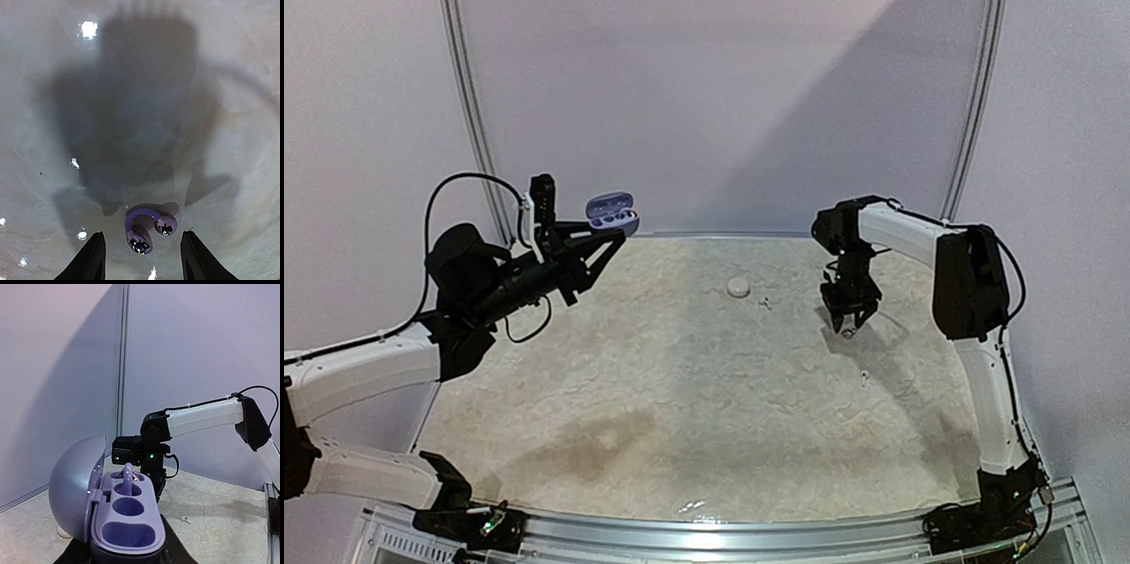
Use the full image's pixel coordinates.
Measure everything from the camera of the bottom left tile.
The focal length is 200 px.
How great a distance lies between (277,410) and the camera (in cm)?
64.2

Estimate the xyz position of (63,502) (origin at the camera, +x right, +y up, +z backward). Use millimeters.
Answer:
(-27, -29, -65)

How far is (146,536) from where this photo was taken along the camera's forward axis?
65mm

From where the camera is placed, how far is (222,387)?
73.3 centimetres

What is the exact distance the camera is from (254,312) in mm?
594

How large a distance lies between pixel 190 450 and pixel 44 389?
641 millimetres

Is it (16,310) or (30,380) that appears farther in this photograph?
(30,380)

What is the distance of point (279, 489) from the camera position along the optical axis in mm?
462

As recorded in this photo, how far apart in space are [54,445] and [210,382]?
641 millimetres

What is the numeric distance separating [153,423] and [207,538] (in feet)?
1.13

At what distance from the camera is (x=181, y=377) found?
0.81 meters

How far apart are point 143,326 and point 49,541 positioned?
886 mm

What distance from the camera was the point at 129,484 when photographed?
89 millimetres

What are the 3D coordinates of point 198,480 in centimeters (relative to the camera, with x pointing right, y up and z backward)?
(23.6, -22.4, -75.1)

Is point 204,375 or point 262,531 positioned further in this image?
point 204,375

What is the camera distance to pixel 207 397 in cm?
77.3

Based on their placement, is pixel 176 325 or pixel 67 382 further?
pixel 176 325
